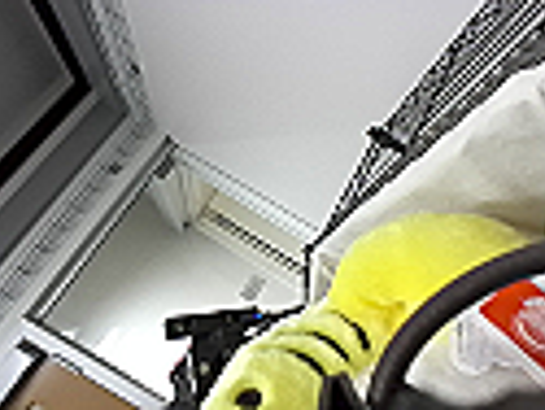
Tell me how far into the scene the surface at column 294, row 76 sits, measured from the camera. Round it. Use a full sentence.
In this image, the depth of the surface at column 294, row 76 is roughly 93 cm.
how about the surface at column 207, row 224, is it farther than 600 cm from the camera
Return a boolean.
False
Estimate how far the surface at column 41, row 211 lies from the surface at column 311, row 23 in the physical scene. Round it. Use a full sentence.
The distance of the surface at column 311, row 23 from the surface at column 41, row 211 is about 126 cm.
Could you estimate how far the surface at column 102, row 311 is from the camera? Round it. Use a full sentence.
Relative to the camera, the surface at column 102, row 311 sits at a depth of 276 cm.
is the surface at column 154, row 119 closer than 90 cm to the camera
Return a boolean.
False
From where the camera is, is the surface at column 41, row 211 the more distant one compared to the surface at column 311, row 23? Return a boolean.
True
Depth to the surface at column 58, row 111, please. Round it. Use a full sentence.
In camera coordinates, the surface at column 58, row 111 has a depth of 163 cm.
